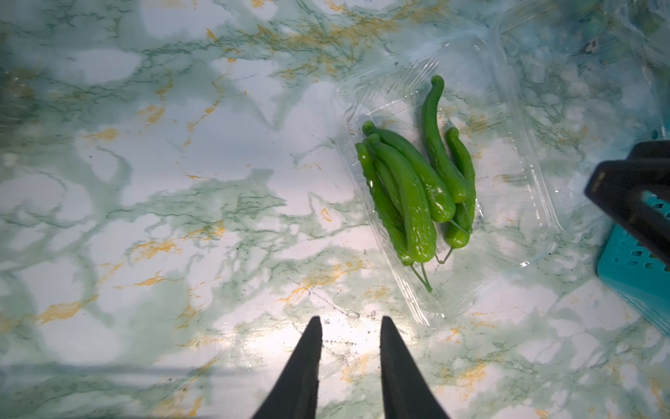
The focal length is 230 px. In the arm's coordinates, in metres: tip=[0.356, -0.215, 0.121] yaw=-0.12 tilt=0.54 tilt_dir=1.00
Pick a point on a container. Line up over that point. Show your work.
Container: pixel (382, 95)
Where the gripper would land: (314, 262)
Offset right in the image: about 0.059 m
Offset up in the image: about 0.136 m
Image right, in the arm's axes = (cos(yaw), sin(yaw)) = (cos(-0.12), sin(-0.12)) = (0.993, -0.120)
Image up, in the arm's axes = (-sin(yaw), cos(yaw)) = (0.120, 0.993)
Move = offset right * image right + offset up * image up = 0.059 * (0.993, -0.120) + 0.136 * (0.120, 0.993) = (0.075, 0.128) m
Goal = tip + move = (0.356, -0.215) + (0.075, 0.128) = (0.431, -0.087) m
Distance to move = sqrt(0.075^2 + 0.128^2) = 0.148 m
Lined up already (within 0.02 m)? 0.148 >= 0.02, so no
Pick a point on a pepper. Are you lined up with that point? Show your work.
Pepper: pixel (454, 181)
Where the gripper would land: (314, 262)
Offset right in the image: about 0.112 m
Offset up in the image: about 0.063 m
Image right, in the arm's axes = (cos(yaw), sin(yaw)) = (cos(-0.12), sin(-0.12)) = (0.993, -0.120)
Image up, in the arm's axes = (-sin(yaw), cos(yaw)) = (0.120, 0.993)
Move = offset right * image right + offset up * image up = 0.112 * (0.993, -0.120) + 0.063 * (0.120, 0.993) = (0.119, 0.049) m
Goal = tip + move = (0.356, -0.215) + (0.119, 0.049) = (0.475, -0.166) m
Distance to move = sqrt(0.119^2 + 0.049^2) = 0.129 m
Lined up (within 0.02 m)? 0.129 >= 0.02, so no
